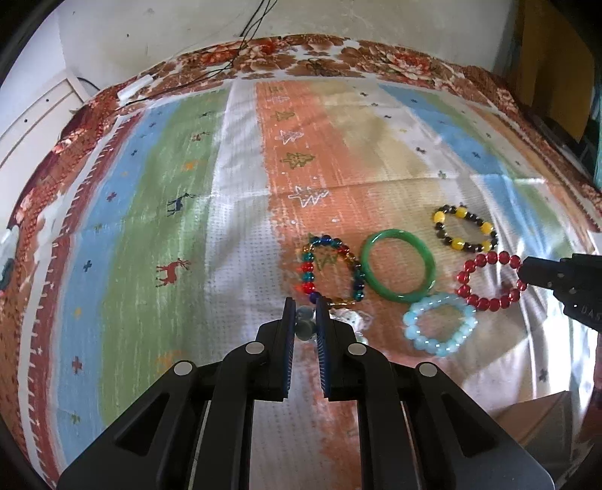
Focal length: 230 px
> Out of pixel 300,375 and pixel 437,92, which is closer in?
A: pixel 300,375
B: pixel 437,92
A
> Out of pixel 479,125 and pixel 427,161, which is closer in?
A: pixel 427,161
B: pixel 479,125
A
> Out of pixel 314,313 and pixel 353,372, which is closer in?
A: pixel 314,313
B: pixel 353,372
B
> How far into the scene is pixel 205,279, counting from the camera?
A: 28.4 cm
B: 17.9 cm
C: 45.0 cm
B
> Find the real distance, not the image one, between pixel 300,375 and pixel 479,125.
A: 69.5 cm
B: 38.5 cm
A
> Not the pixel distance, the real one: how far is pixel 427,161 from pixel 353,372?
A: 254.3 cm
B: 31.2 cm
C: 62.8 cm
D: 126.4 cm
B
